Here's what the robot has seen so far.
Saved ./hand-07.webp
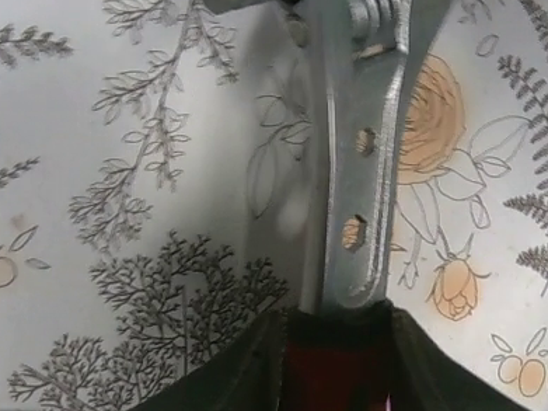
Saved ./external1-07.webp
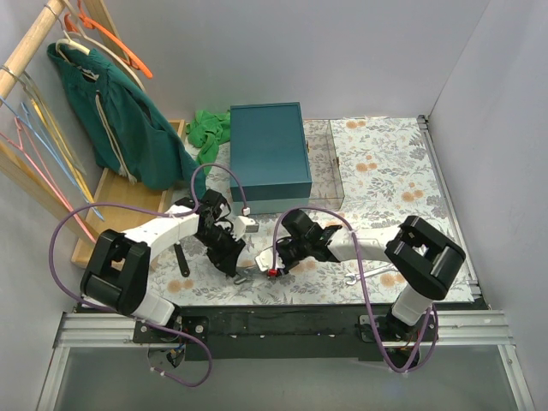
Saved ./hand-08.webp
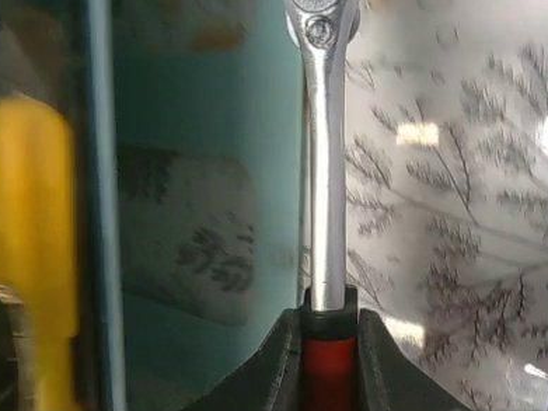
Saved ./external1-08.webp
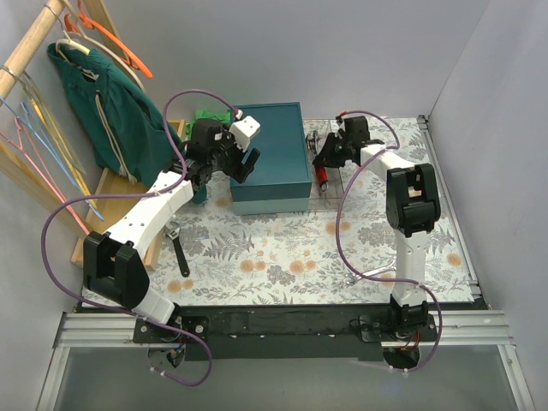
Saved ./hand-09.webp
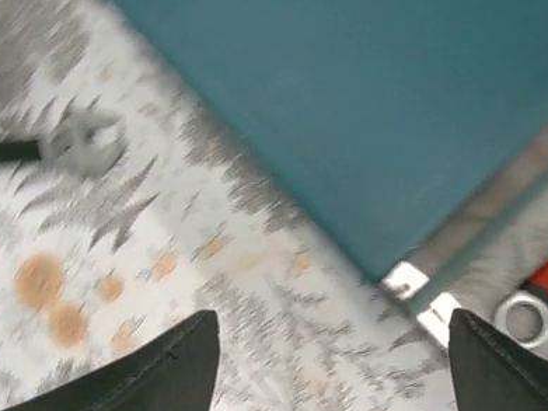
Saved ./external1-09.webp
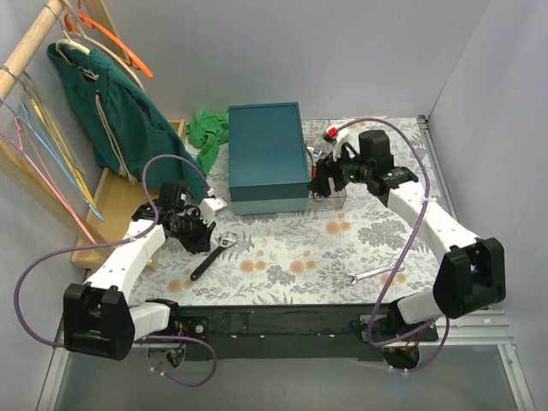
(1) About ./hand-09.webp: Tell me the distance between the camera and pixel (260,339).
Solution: The depth of pixel (260,339) is 34.4 cm.
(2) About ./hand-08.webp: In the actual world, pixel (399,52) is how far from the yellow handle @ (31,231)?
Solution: The estimated distance from the yellow handle @ (31,231) to pixel (399,52) is 11.7 cm.
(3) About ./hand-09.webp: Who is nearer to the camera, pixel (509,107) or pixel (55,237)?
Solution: From the camera's viewpoint, the closer of pixel (509,107) and pixel (55,237) is pixel (509,107).
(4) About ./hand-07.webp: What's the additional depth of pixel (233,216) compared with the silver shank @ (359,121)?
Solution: The distance from the camera to pixel (233,216) exceeds that to the silver shank @ (359,121) by 3.5 cm.
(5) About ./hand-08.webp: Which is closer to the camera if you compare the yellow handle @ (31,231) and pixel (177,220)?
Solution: The nearer to the camera, of the yellow handle @ (31,231) and pixel (177,220), is the yellow handle @ (31,231).
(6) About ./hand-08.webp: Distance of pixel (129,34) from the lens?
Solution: Pixel (129,34) lies at roughly 25.6 cm from the camera.
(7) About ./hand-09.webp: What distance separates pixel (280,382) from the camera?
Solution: The distance between the lens and pixel (280,382) is 33.3 cm.
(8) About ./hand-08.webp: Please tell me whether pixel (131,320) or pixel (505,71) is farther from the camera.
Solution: Ranking pixel (131,320) and pixel (505,71) by depth, the farther comes out as pixel (131,320).
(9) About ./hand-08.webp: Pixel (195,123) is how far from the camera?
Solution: The picture puts pixel (195,123) at a depth of 23.6 cm.
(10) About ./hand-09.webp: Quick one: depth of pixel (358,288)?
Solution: Pixel (358,288) lies at roughly 33.4 cm from the camera.
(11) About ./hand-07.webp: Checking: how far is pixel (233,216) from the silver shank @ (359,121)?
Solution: In the real scene, pixel (233,216) and the silver shank @ (359,121) are separated by 5.0 cm, point to point.
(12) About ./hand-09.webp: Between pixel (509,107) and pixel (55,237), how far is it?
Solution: Pixel (55,237) and pixel (509,107) sit about 33.5 cm from each other.
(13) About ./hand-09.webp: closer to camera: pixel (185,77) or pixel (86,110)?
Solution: Of pixel (185,77) and pixel (86,110), nearest the camera position is pixel (185,77).
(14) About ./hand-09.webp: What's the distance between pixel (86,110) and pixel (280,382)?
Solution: The distance separating pixel (86,110) and pixel (280,382) is roughly 24.9 cm.
